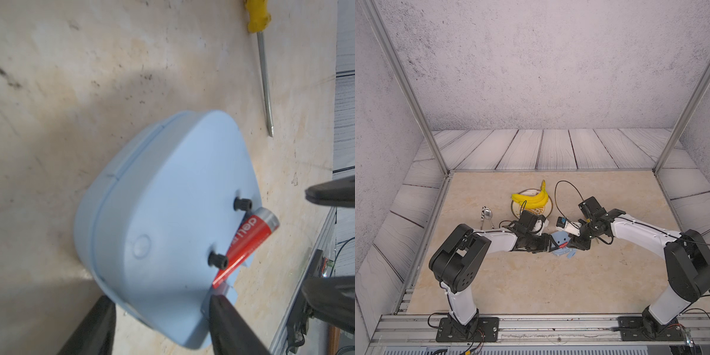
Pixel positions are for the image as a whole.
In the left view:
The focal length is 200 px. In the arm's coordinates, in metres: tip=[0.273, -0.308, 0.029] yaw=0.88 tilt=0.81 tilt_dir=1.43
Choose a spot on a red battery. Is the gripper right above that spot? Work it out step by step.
Red battery: at (249, 236)
Going straight down, the gripper lands at: (156, 300)
Offset right in the picture ≈ 0.040 m
Offset up in the picture ≈ 0.027 m
Picture right, in the arm's axes = (cos(yaw), sin(yaw)) = (cos(0.88), sin(0.88)) = (0.637, 0.771)
Picture up, in the arm's axes = (-sin(yaw), cos(yaw)) = (-0.771, 0.637)
Move = offset right × picture right + offset up × picture up = 0.040 × (0.637, 0.771) + 0.027 × (-0.771, 0.637) = (0.005, 0.048) m
New position = tip + move = (0.273, -0.308) + (0.005, 0.048) = (0.278, -0.260) m
Length of the move = √(0.005² + 0.048²) = 0.048 m
Lined up (within 0.02 m)? 0.048 ≥ 0.02, so no
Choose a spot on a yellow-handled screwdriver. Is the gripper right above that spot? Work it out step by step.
Yellow-handled screwdriver: at (264, 76)
Going straight down, the gripper lands at: (156, 300)
Offset right in the picture ≈ 0.138 m
Offset up in the picture ≈ 0.137 m
Picture right, in the arm's axes = (cos(yaw), sin(yaw)) = (cos(0.88), sin(0.88)) = (0.637, 0.771)
Picture up, in the arm's axes = (-sin(yaw), cos(yaw)) = (-0.771, 0.637)
Move = offset right × picture right + offset up × picture up = 0.138 × (0.637, 0.771) + 0.137 × (-0.771, 0.637) = (-0.018, 0.194) m
New position = tip + move = (0.273, -0.308) + (-0.018, 0.194) = (0.255, -0.114) m
Length of the move = √((-0.018)² + 0.194²) = 0.195 m
Lined up (within 0.02 m)? 0.195 ≥ 0.02, so no
